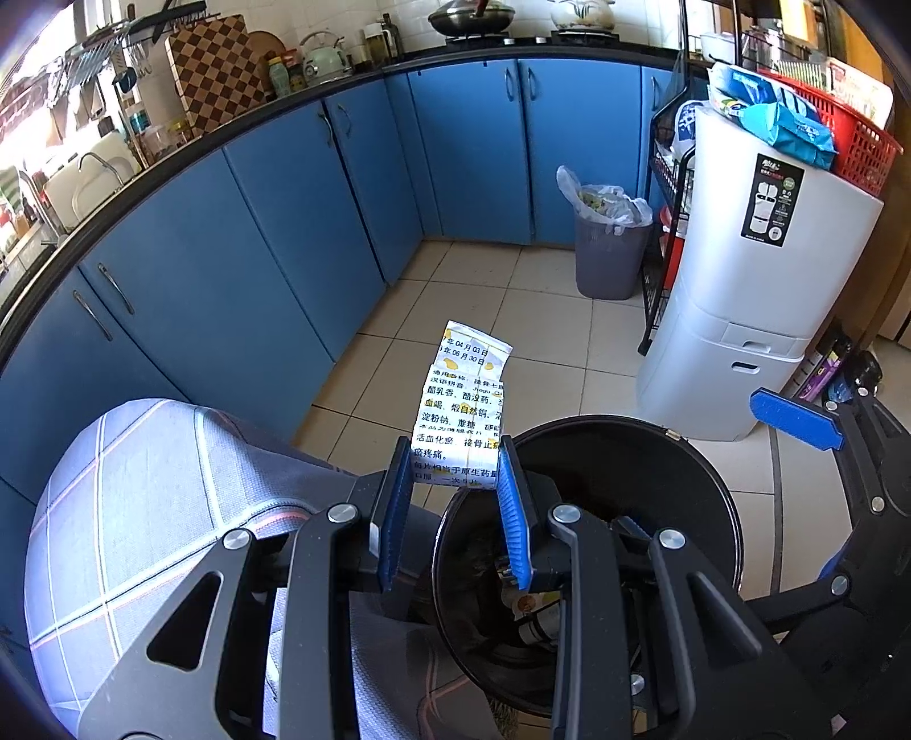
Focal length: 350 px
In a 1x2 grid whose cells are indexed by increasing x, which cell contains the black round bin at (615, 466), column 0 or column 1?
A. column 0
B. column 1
B
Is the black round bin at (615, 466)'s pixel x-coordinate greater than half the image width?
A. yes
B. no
A
